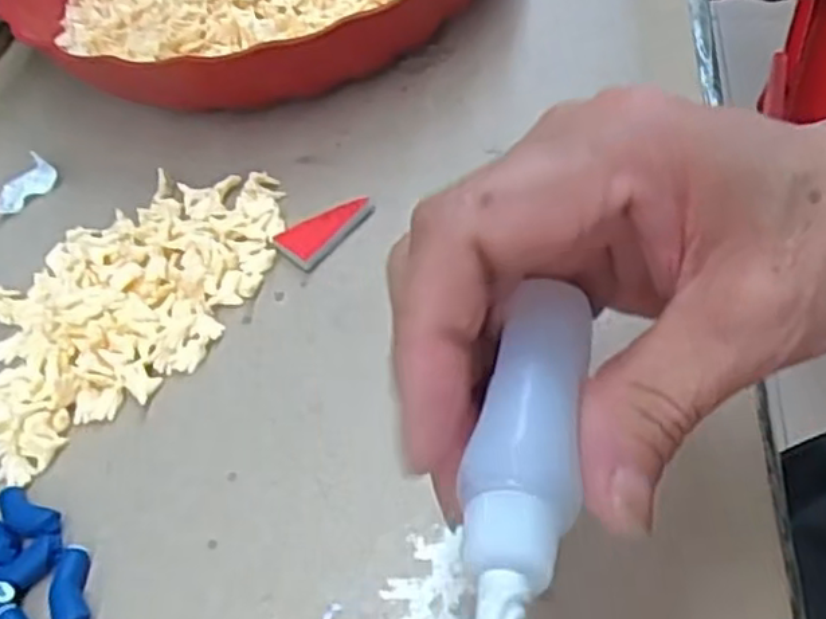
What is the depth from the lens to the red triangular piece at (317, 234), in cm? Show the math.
Edge pixels: (295, 265), (368, 197)
Actual size across the line of sight ≈ 3.6 cm
Size in pixels = √((368 - 295)² + (265 - 197)²) = 100 px
Focal length ≈ 870 px
Distance from the camera = focal length · actual size / size in pixels = 870 · 3.6 / 100 = 31.3 cm
